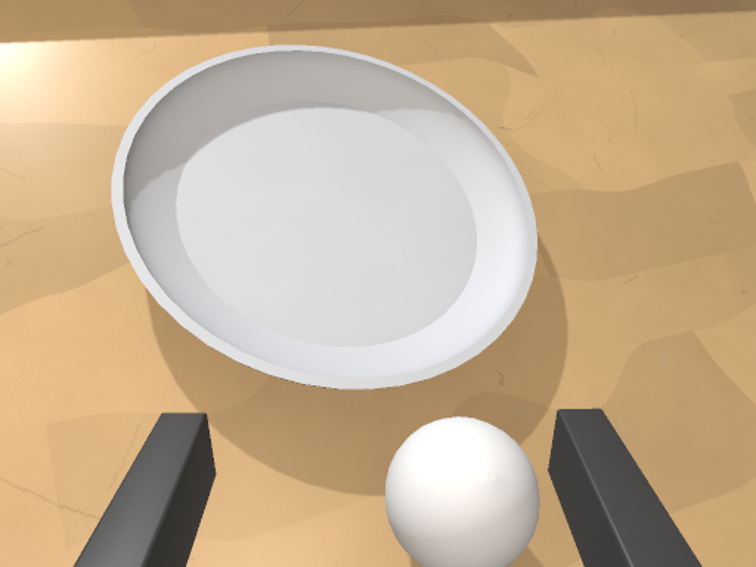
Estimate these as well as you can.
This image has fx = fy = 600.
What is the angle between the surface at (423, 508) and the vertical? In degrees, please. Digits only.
37

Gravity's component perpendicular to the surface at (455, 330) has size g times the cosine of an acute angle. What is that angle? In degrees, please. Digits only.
30

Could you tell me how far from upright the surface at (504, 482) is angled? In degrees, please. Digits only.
80

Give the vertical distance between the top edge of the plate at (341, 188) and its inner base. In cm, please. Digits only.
1.3

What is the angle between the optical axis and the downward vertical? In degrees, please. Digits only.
34

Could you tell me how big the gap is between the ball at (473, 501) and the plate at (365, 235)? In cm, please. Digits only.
1.5

